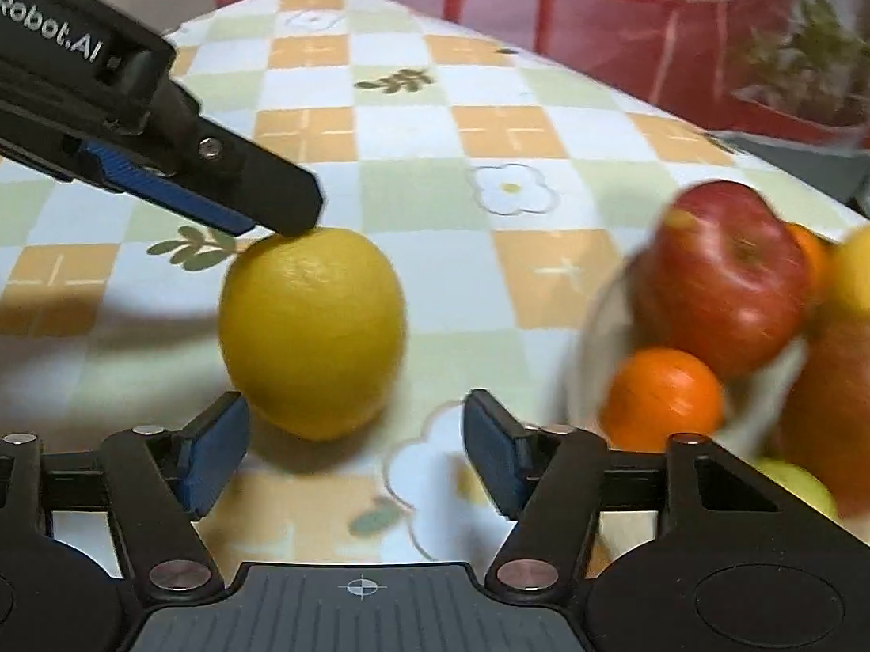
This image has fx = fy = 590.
If the large yellow citrus fruit located at (313, 330) and the orange fruit located at (661, 394) got mixed up and traded places, where would the orange fruit located at (661, 394) sit relative to the large yellow citrus fruit located at (313, 330) afterward, right or left? Return JSON.

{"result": "left"}

From the camera's viewpoint, would 'go left of the large yellow citrus fruit located at (313, 330)' be a good hint for finding the orange fruit located at (661, 394)? Return JSON.

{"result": "no"}

